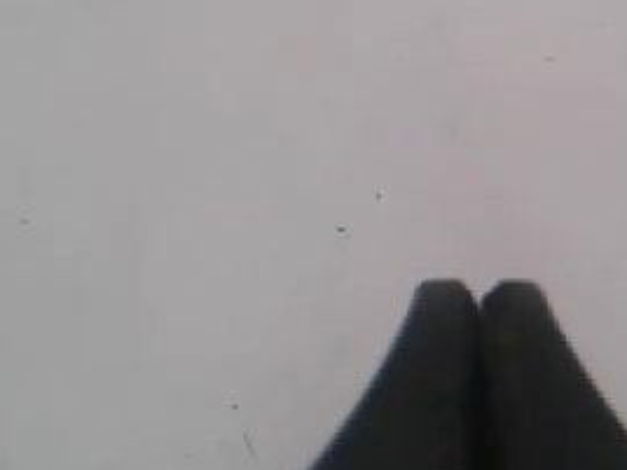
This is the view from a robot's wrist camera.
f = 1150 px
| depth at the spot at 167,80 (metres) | 0.401 |
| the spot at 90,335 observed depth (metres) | 0.332 |
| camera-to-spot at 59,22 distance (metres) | 0.436 |
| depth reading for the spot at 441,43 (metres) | 0.383 |
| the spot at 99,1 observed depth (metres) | 0.439 |
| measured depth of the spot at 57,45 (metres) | 0.427 |
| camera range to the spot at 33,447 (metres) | 0.310 |
